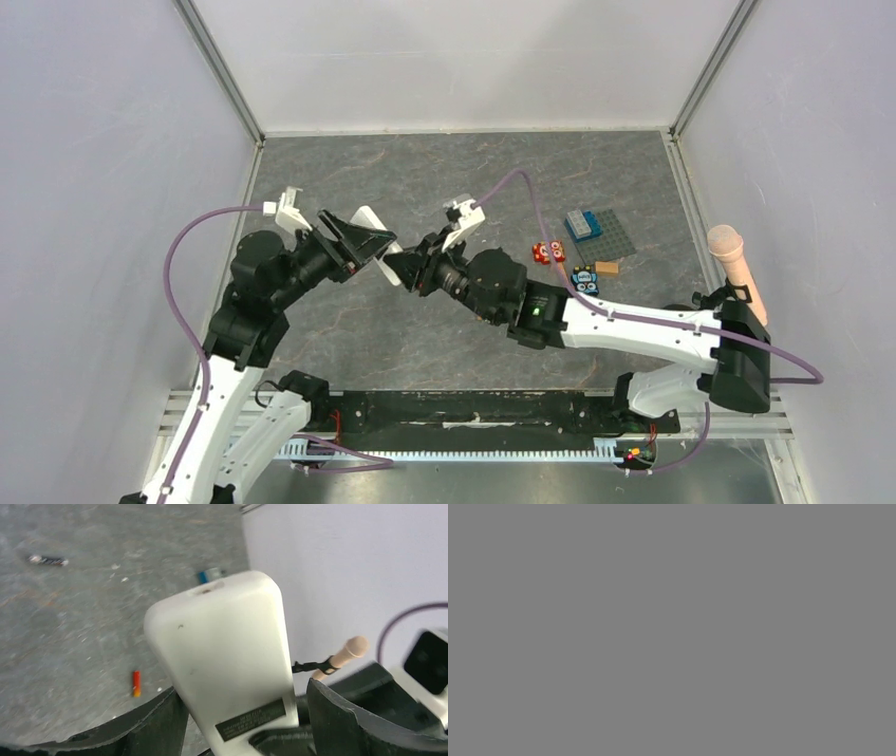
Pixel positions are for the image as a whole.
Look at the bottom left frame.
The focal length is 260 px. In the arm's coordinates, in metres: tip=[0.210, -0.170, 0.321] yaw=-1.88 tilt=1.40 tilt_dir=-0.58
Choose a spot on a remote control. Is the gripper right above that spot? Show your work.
Remote control: pixel (228, 669)
Where the gripper would land: (20, 720)
Offset right in the picture: about -0.036 m (as if seen from straight overhead; perspective puts the point's pixel right of the landing spot)
Offset up in the picture: about -0.002 m
Picture right, in the arm's axes = (cos(yaw), sin(yaw)) = (cos(-1.88), sin(-1.88)) = (-0.304, -0.953)
Picture up, in the arm's axes = (-sin(yaw), cos(yaw)) = (0.953, -0.304)
Move = offset right * picture right + offset up * picture up = -0.036 * (-0.304, -0.953) + (-0.002) * (0.953, -0.304) = (0.009, 0.035) m
Goal = tip + move = (0.210, -0.170) + (0.009, 0.035) = (0.219, -0.135) m
Length of the move = sqrt(0.009^2 + 0.035^2) = 0.036 m
Lined up (within 0.02 m)? 0.036 >= 0.02, so no
